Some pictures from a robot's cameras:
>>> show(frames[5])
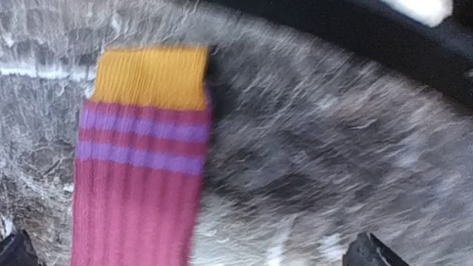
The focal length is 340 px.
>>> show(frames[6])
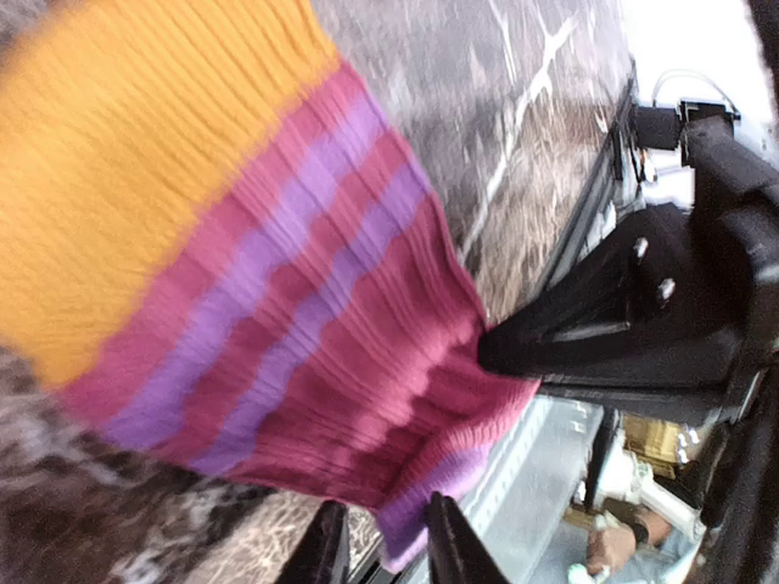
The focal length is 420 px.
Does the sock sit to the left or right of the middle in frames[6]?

Left.

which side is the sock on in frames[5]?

Left.

